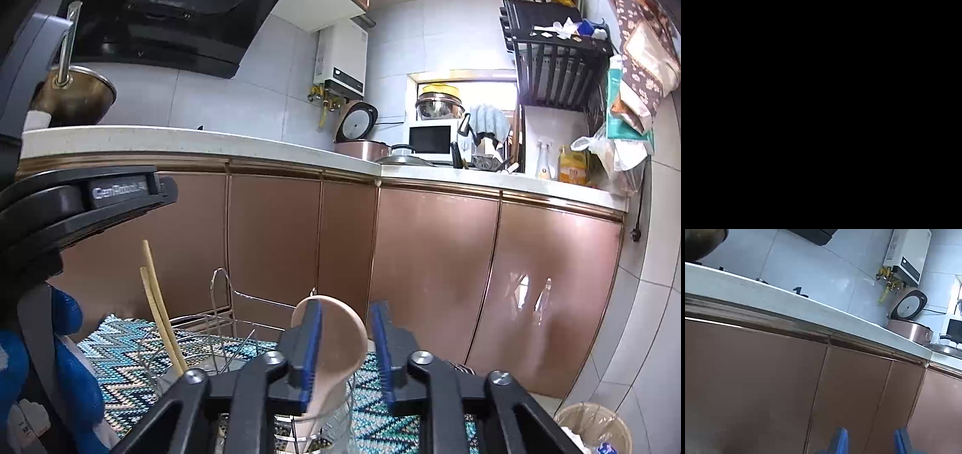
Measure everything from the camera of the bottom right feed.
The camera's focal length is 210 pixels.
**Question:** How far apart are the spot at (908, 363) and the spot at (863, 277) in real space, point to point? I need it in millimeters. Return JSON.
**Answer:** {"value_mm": 754}

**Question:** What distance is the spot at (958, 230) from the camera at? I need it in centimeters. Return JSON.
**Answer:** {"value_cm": 138.8}

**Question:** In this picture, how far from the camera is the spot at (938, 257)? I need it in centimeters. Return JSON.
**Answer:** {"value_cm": 149.0}

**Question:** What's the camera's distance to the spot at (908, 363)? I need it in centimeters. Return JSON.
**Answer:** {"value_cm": 76.1}

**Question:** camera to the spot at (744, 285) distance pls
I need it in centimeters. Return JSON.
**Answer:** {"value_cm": 33.7}

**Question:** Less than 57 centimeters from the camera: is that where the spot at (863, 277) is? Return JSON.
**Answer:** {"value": false}

